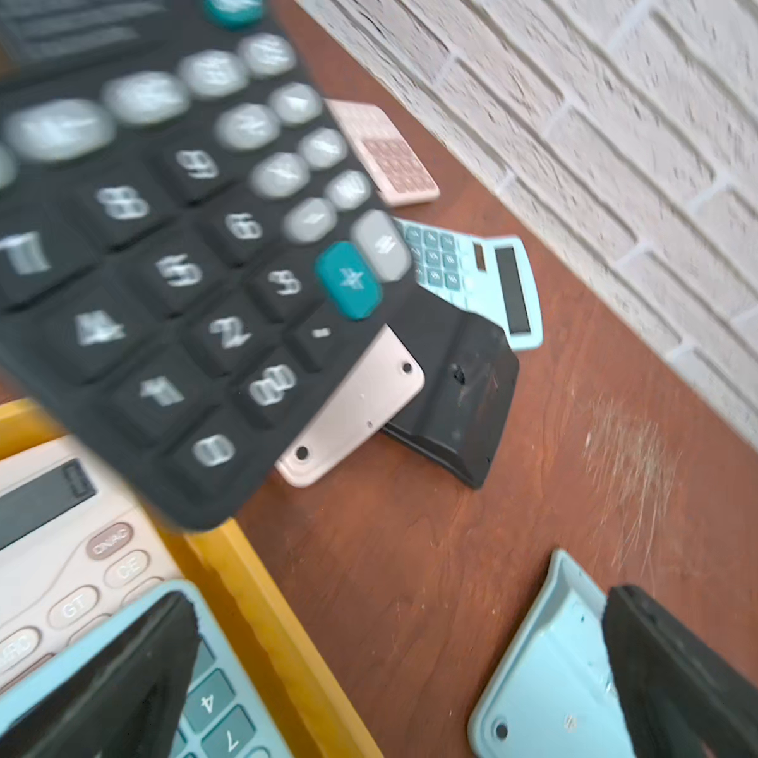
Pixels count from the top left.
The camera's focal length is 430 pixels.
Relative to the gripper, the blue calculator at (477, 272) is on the right.
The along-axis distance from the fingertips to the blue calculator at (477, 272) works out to 35.5 cm.
